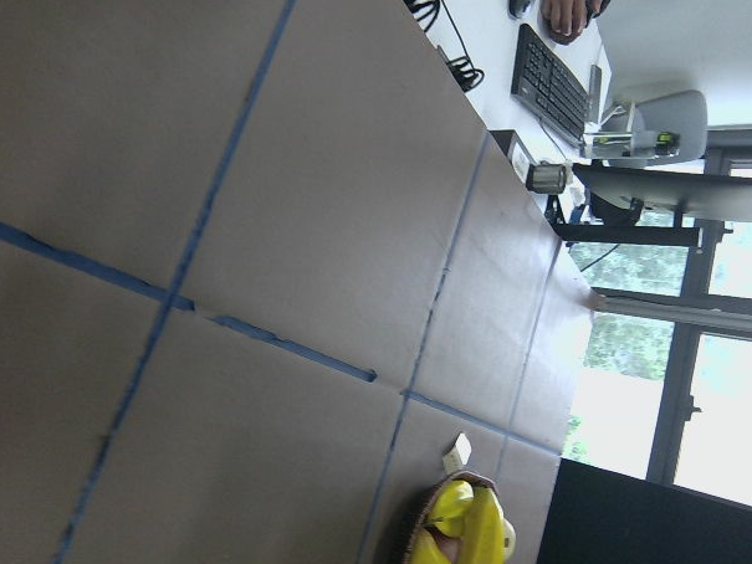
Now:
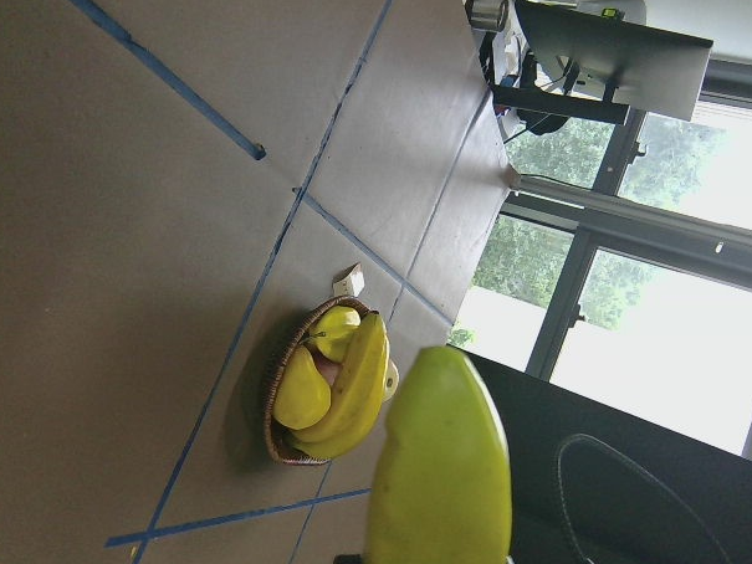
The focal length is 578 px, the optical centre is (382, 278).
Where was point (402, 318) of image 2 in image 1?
[509, 465]
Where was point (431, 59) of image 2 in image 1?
[504, 240]
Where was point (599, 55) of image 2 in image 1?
[661, 194]
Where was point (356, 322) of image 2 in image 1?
[468, 495]
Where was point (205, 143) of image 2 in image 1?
[331, 386]
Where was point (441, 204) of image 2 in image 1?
[531, 351]
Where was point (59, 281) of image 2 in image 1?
[234, 531]
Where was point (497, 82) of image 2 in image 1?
[567, 220]
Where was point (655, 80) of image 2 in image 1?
[722, 208]
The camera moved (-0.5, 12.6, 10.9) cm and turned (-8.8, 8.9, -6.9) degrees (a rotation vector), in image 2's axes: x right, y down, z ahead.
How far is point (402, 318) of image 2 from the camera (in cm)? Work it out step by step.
Match in image 1: (509, 465)
Lens distortion: small
Corrected for the turn = (509, 465) rotated by (8.8, -8.9, 6.9) degrees = (398, 376)
Shift in y = 376 − 318 = 58 px
Pixels from centre = 376 − 278 = 98 px
Depth = (focal length × move down − pixels from centre × move ahead) / shift = (578 × 12.6 − 98 × 10.9) / 58 = (7282.8 − 1068.2) / 58 = 6214.6 / 58 = 107.1 cm
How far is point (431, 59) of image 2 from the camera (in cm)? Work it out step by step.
Match in image 1: (504, 240)
Lens distortion: small
Corrected for the turn = (504, 240) rotated by (8.8, -8.9, 6.9) degrees = (423, 161)
Shift in y = 161 − 59 = 102 px
Pixels from centre = 161 − 278 = -117 px
Depth = (focal length × move down − pixels from centre × move ahead) / shift = (578 × 12.6 − (-117) × 10.9) / 102 = (7282.8 − (-1275.3)) / 102 = 8558.1 / 102 = 83.9 cm
